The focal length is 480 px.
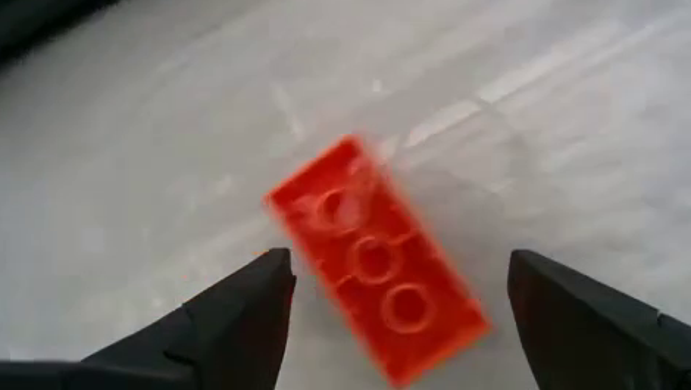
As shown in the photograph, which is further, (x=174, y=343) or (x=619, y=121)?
(x=619, y=121)

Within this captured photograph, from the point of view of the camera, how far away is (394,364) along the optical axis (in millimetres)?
127

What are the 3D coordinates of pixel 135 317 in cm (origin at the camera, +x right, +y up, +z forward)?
(-7.4, -4.3, 16.7)

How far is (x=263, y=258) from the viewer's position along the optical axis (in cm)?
10.0

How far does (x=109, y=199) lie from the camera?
6.65 inches

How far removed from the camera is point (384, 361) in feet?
0.42

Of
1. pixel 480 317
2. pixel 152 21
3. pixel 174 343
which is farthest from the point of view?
pixel 152 21

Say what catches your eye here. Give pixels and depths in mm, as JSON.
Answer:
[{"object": "orange-red brick", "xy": [378, 264], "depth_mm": 129}]

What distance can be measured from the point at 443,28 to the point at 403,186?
53 millimetres

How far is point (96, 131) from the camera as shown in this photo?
170 millimetres

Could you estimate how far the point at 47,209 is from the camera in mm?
172

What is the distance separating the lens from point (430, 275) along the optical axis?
4.99 inches

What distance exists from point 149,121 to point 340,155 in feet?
0.26

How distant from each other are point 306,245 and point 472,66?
3.10 inches

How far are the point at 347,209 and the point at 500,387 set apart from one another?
0.08 metres

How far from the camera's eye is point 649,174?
0.15m

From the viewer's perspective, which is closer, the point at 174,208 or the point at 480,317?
the point at 480,317

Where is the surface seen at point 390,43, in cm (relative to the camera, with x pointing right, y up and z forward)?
(1.5, 5.0, 15.7)
